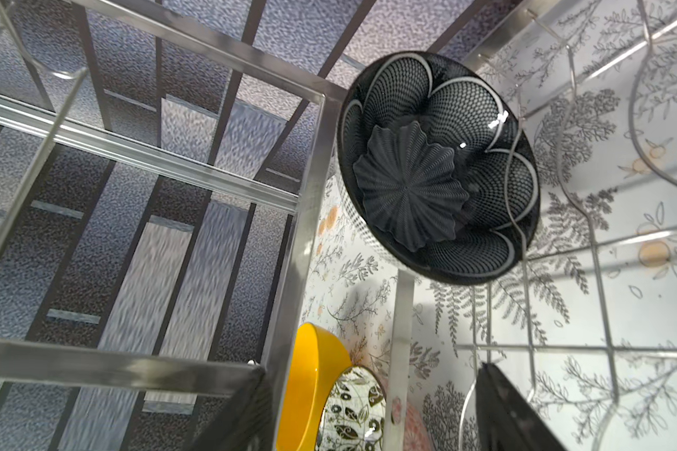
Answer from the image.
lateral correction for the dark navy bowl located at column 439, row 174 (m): right by 0.041
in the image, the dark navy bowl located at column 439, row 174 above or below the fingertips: above
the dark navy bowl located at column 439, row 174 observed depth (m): 0.214
